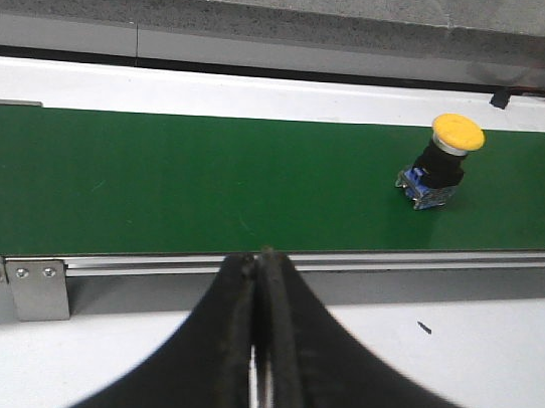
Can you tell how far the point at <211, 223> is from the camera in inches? 13.6 in
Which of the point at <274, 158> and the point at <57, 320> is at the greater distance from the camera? The point at <274, 158>
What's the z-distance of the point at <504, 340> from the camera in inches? 16.5 in
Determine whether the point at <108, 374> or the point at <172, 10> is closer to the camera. The point at <108, 374>
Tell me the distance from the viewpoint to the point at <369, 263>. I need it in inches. 14.4 in
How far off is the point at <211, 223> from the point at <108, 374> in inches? 4.7 in
